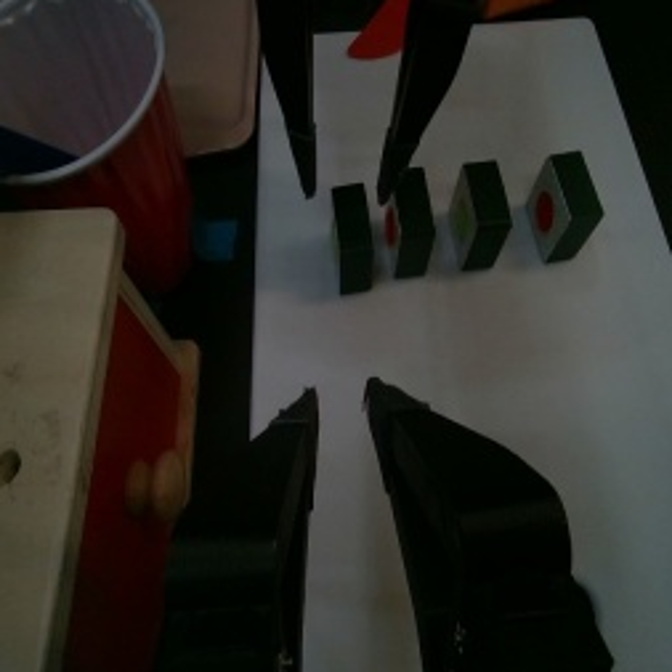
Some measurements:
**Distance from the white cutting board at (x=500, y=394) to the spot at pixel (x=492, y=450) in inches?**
6.2 inches

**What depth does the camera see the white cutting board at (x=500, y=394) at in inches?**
9.3 inches

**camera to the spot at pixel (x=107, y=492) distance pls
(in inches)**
6.1 inches

